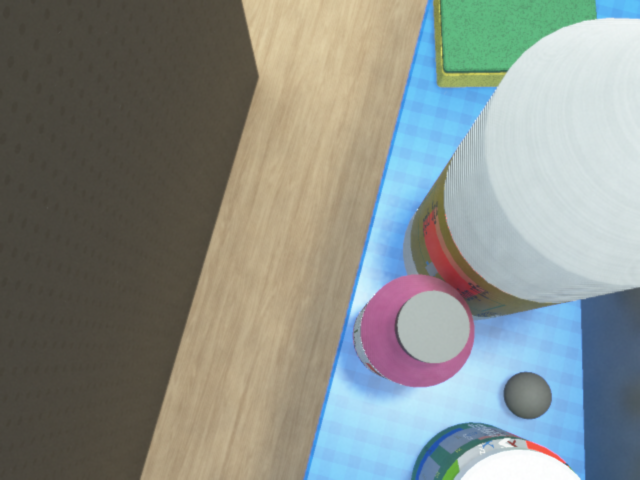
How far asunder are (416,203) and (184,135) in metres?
0.571

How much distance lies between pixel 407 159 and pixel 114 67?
0.337 metres

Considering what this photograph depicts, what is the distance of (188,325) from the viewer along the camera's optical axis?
1.302m

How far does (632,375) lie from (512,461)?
3.64 inches

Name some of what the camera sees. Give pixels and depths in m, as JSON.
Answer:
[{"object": "bottle", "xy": [416, 331], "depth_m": 0.293}]

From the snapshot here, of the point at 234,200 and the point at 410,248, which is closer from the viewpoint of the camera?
the point at 410,248

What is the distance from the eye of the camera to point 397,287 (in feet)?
1.092

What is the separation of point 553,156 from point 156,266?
0.848m

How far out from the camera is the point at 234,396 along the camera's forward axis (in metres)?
1.281

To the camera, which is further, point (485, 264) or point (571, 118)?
point (485, 264)

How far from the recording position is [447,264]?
330 millimetres

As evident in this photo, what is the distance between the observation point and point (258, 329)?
51.20 inches

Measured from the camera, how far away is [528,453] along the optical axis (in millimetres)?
328

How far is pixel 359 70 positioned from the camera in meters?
1.380

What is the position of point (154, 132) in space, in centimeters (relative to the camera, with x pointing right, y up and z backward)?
(-19.5, 12.7, -82.9)

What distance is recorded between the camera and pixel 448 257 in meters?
0.321

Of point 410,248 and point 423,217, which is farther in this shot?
point 410,248

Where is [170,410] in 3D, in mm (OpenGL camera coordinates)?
(-271, -309, -1278)
